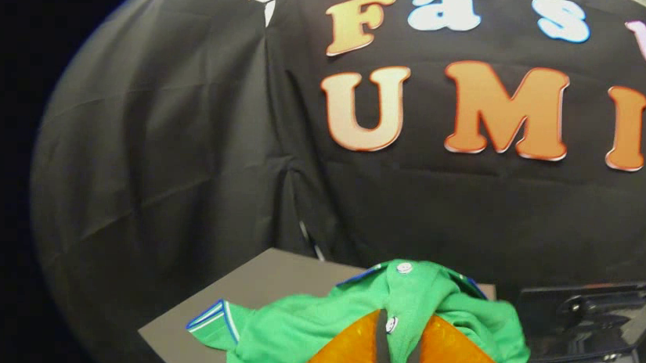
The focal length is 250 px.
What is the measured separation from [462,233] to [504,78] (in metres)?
0.595

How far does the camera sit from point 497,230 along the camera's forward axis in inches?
25.11

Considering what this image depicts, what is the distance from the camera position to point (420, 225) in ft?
2.571

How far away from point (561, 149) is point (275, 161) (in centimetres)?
94.4

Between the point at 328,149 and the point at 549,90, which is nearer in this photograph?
the point at 549,90

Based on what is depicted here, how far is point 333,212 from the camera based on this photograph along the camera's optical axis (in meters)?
0.994

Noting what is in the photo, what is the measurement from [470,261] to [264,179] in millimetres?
782

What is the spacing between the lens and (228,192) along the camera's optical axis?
0.779 meters

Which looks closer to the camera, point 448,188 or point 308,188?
point 448,188

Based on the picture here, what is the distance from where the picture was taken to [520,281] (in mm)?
606

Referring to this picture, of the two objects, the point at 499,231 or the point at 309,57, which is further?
the point at 309,57

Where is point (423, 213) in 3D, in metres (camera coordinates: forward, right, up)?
(0.769, 0.324, -0.118)

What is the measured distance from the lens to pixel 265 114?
84.8cm

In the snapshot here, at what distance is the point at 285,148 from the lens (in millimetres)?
921

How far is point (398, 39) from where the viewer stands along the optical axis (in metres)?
0.684

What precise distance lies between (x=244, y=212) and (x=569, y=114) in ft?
3.612

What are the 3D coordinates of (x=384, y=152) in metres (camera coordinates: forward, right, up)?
(0.794, 0.196, 0.110)
